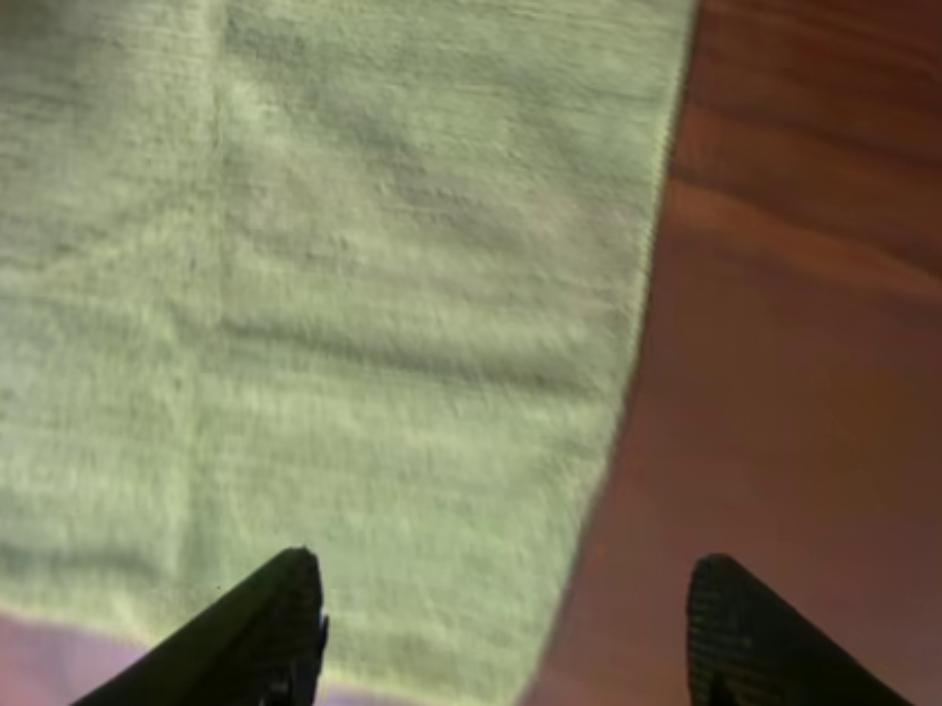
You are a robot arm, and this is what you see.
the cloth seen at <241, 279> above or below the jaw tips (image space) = above
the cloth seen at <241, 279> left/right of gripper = left
